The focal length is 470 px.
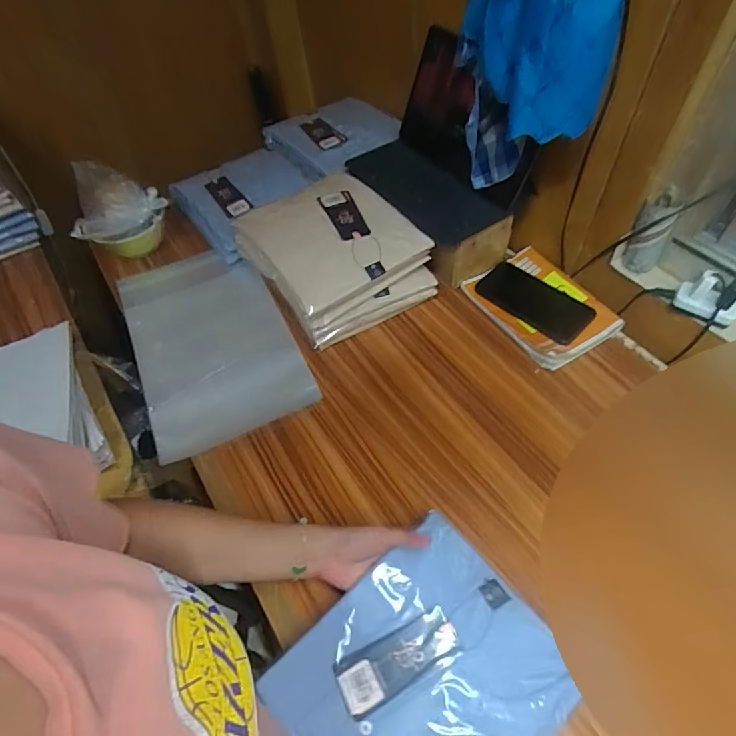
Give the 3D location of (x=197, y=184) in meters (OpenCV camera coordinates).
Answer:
(-0.336, -0.361, 0.917)

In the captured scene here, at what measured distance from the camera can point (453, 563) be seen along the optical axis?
498 mm

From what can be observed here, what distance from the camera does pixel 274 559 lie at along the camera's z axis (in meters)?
0.474

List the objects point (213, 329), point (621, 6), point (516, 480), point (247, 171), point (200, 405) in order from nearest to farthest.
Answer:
point (621, 6) < point (516, 480) < point (200, 405) < point (213, 329) < point (247, 171)

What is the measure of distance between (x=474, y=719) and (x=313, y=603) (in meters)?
0.188

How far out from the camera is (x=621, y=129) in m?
0.578

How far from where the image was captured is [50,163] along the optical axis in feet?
3.075

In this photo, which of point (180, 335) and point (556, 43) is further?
point (180, 335)

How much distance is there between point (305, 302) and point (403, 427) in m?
0.218

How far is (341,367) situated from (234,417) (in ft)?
0.556

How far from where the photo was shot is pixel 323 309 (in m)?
0.651

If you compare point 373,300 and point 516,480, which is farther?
point 373,300

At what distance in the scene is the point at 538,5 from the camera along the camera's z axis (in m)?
0.463

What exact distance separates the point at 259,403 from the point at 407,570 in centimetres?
30.8

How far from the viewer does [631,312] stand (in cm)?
69.4

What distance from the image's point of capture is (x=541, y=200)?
0.716m

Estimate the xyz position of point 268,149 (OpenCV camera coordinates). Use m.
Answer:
(-0.209, -0.459, 0.979)

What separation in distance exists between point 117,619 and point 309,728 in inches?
12.01

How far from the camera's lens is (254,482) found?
1.976 ft

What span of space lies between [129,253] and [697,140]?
85.6cm

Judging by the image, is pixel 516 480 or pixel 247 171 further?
pixel 247 171

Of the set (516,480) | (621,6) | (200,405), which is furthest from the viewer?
(200,405)

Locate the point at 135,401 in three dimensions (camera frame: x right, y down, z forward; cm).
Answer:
(-44.4, 6.4, 89.0)
